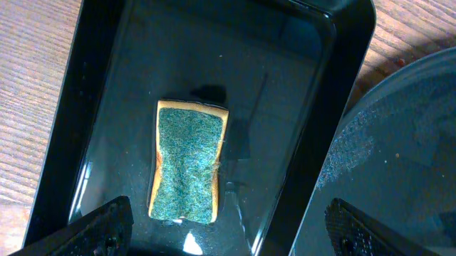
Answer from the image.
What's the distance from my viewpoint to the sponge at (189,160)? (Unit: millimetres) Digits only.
174
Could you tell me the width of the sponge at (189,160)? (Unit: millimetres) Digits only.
49
